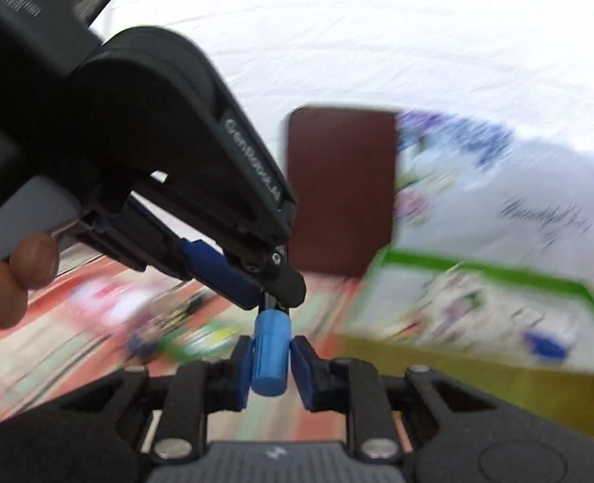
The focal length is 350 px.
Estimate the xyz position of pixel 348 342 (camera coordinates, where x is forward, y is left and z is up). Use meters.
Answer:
(0.223, -0.035, -0.066)

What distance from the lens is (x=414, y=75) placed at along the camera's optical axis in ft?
1.428

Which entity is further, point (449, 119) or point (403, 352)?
point (449, 119)

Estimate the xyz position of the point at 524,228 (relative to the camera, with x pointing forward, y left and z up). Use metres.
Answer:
(0.422, -0.327, 0.023)

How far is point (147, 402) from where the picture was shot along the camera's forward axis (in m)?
0.076

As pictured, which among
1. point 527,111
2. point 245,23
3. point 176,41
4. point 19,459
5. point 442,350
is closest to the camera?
point 19,459

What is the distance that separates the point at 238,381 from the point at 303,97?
1.512 ft

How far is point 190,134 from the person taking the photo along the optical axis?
8.1 cm

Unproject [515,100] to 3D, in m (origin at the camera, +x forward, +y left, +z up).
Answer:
(0.406, -0.321, 0.210)

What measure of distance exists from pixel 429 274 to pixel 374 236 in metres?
0.113

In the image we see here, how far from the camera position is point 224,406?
0.086 meters

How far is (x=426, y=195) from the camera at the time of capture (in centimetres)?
44.7

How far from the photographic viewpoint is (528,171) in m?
0.405

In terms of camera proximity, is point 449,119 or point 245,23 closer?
point 449,119

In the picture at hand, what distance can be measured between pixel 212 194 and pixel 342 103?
0.418 meters

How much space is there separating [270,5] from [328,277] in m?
0.429

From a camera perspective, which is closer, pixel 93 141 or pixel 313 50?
pixel 93 141

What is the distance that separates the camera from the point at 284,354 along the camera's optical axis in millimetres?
121

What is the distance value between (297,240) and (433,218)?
198 millimetres

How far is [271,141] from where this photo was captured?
0.503 m

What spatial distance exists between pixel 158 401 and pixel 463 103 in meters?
0.505

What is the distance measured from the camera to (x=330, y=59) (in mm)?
455

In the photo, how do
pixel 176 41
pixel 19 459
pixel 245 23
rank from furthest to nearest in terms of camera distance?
pixel 245 23 → pixel 176 41 → pixel 19 459
